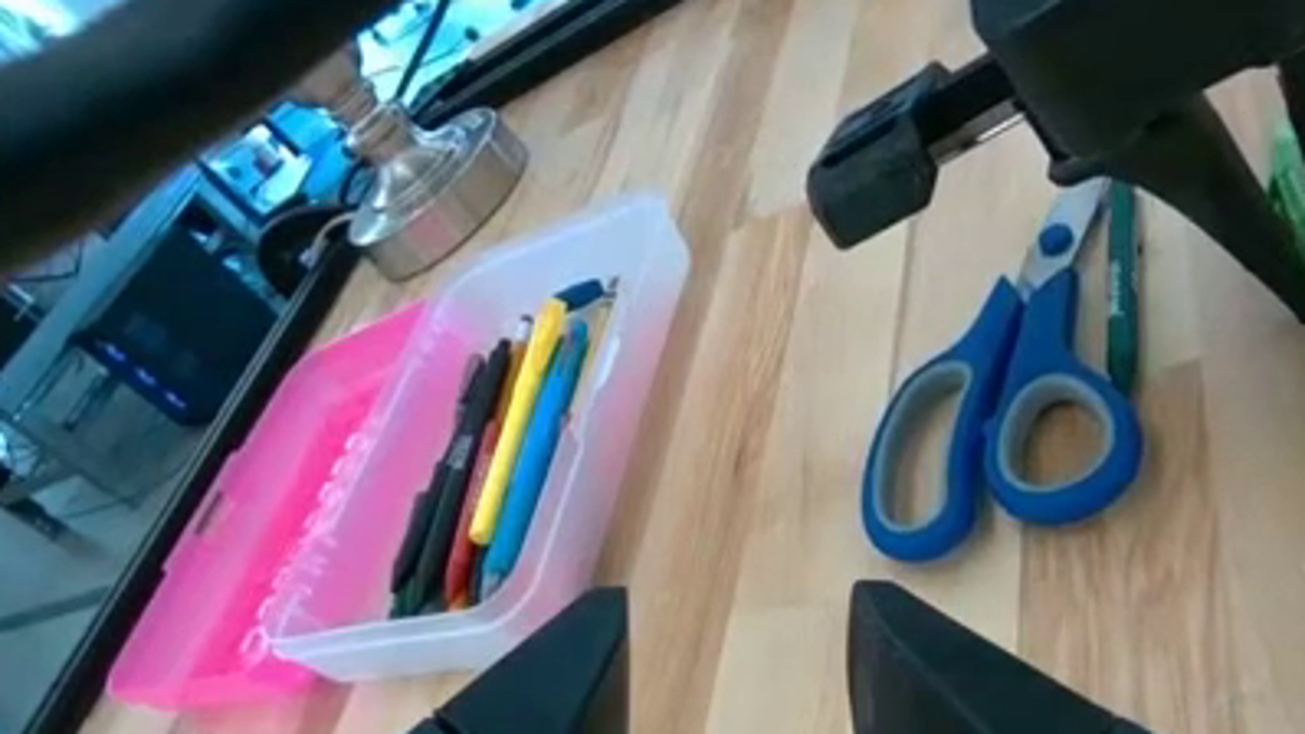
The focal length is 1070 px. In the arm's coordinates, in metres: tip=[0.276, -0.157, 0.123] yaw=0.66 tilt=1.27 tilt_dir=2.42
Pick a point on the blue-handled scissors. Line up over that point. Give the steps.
Blue-handled scissors: at (1004, 417)
Where the gripper would land: below the picture
Offset right in the picture ~ 0.024 m
Offset up in the picture ~ 0.153 m
Picture right, in the arm's axes = (cos(yaw), sin(yaw)) = (cos(0.66), sin(0.66)) = (0.790, 0.613)
Picture up, in the arm's axes = (-sin(yaw), cos(yaw)) = (-0.613, 0.790)
Move = offset right * picture right + offset up * picture up = 0.024 * (0.790, 0.613) + 0.153 * (-0.613, 0.790) = (-0.075, 0.136) m
Goal = tip + move = (0.276, -0.157) + (-0.075, 0.136) = (0.201, -0.021) m
Distance to move = sqrt((-0.075)**2 + 0.136**2) = 0.155 m
Lined up to begin with (within 0.02 m)? 0.155 >= 0.02, so no
